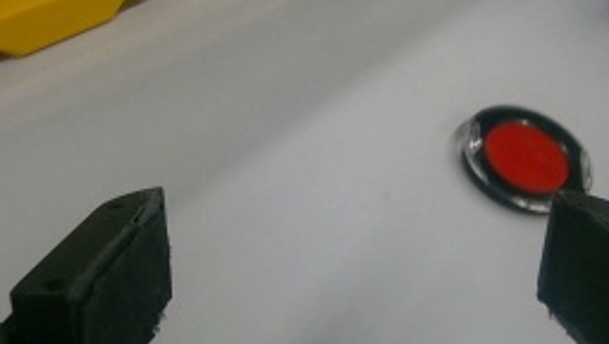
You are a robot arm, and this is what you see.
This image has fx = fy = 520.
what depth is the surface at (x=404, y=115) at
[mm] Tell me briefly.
Somewhere near 260 millimeters.
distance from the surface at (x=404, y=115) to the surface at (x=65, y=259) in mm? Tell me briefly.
About 209 millimeters apart.
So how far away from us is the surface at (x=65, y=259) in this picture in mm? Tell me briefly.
Maybe 73 millimeters.
